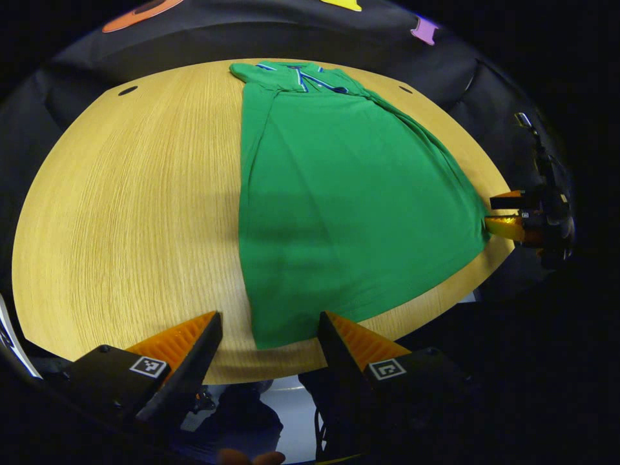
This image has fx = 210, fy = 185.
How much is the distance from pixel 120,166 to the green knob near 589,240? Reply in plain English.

There isn't a green knob in this view.

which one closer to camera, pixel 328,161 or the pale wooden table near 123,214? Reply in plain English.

The pale wooden table near 123,214 is in front.

